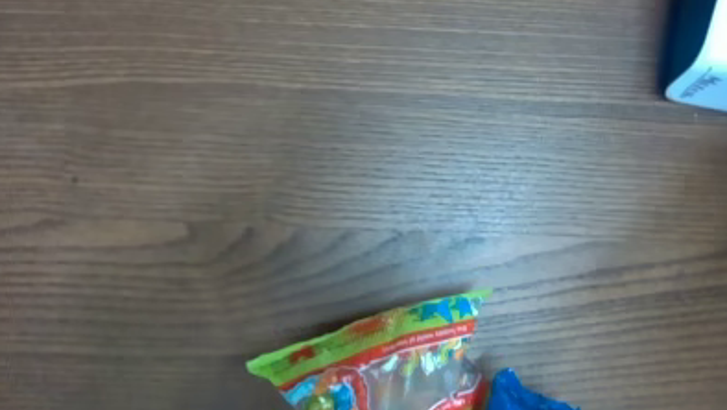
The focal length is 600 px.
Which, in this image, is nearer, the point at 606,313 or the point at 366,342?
the point at 366,342

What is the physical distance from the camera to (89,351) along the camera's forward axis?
14.95 inches

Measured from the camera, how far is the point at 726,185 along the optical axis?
39.3cm

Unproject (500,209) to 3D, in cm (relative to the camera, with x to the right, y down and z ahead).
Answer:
(9.1, 0.3, 39.0)

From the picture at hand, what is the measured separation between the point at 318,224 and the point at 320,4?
14.3cm

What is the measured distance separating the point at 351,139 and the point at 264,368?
15.4 cm

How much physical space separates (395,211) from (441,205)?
3.0 cm

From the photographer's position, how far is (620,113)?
0.40 metres

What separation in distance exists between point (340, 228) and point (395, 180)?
47 millimetres

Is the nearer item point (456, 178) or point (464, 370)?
point (464, 370)

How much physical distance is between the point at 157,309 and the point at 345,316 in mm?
116

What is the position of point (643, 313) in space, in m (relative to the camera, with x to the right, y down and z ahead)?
(0.189, 0.073, 0.384)

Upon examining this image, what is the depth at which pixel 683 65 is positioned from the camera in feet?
1.20

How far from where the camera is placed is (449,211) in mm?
390

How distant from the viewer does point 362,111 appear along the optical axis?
0.40m

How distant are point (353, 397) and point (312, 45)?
0.22 meters

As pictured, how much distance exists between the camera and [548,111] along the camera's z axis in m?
0.40

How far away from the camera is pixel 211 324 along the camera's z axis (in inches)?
15.03

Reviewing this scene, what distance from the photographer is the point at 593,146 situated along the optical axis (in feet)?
1.29

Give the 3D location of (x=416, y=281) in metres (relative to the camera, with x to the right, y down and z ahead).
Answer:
(0.035, 0.050, 0.385)

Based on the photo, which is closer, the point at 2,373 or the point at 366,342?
the point at 366,342
